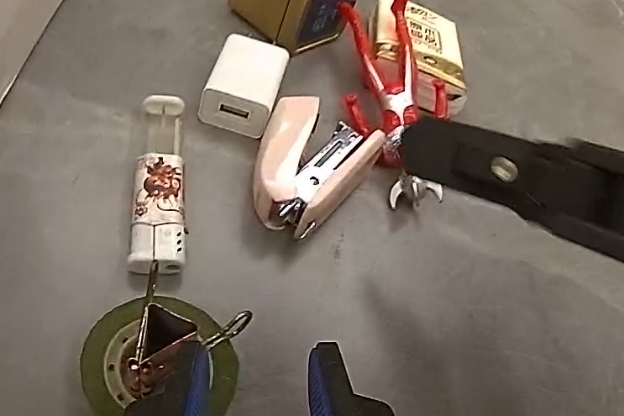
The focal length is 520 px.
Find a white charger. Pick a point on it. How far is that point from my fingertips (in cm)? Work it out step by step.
Where the fingertips would meet: pixel (254, 357), depth ≈ 13.1 cm
White charger: pixel (244, 86), depth ≈ 21.3 cm
Ahead = object depth - fingertip depth = 21.3 - 13.1 = 8.2 cm
Right of the fingertips ≈ -0.4 cm
Down from the fingertips ≈ -9.2 cm
Straight-line distance = sqrt(ahead^2 + right^2 + down^2) = sqrt(8.2^2 + (-0.4)^2 + (-9.2)^2) = 12.3 cm
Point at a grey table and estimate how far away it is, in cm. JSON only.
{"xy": [467, 326], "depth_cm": 19.6}
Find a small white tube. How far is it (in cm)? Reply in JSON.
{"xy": [160, 192], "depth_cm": 18.5}
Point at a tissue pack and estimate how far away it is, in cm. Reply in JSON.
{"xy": [424, 44], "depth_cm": 26.0}
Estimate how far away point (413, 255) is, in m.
0.210
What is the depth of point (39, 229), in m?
0.178
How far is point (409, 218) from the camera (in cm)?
22.1
